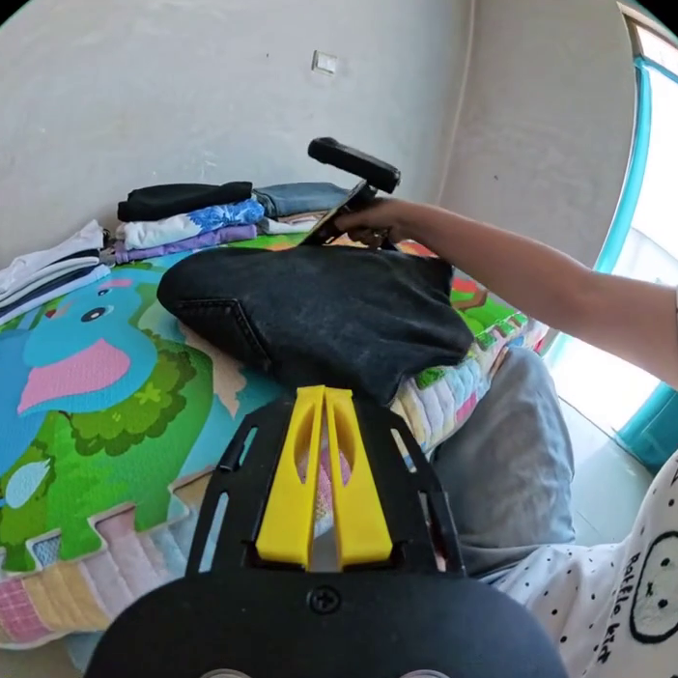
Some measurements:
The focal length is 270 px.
Query: Find the real distance, not the image one, between the spot at 306,340 and the spot at 229,288. (Unit: cm)
Result: 13.7 cm.
Query: I'd like the distance from the camera to the spot at 134,314. (Unit: cm)
Result: 42.5 cm.
Query: Distance of the spot at 473,360 from the lens? (Unit: cm)
Result: 44.5 cm.
